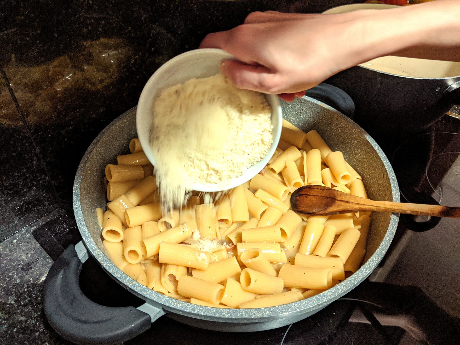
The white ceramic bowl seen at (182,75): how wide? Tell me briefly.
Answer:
Roughly 127mm.
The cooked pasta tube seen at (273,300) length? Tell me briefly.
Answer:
Around 54mm long.
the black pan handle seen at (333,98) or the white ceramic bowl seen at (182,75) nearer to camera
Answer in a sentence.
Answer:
The white ceramic bowl is nearer the lens.
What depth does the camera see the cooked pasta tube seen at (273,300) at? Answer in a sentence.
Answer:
The depth is 374mm.
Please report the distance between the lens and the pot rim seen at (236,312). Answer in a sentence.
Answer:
The camera is 328mm from the pot rim seen at (236,312).
